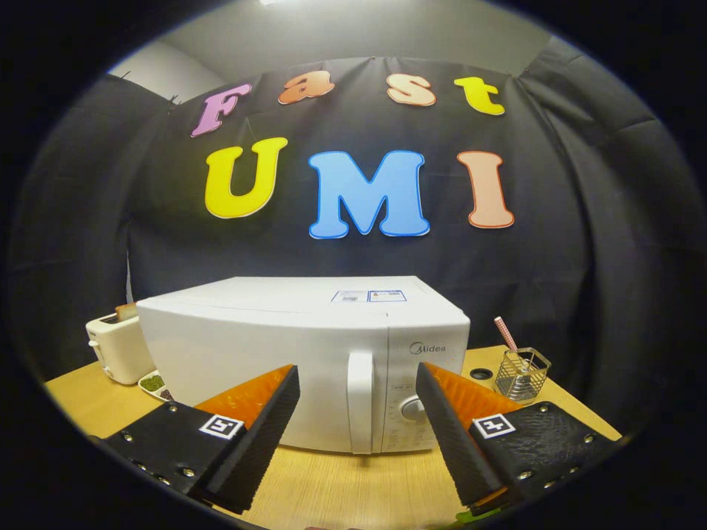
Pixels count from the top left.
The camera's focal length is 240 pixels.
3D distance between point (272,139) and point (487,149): 69 centimetres.
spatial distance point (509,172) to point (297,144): 66 centimetres.
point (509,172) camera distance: 58 centimetres.
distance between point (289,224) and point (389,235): 28 centimetres.
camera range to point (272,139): 67 centimetres.
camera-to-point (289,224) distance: 66 centimetres.
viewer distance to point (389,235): 63 centimetres.
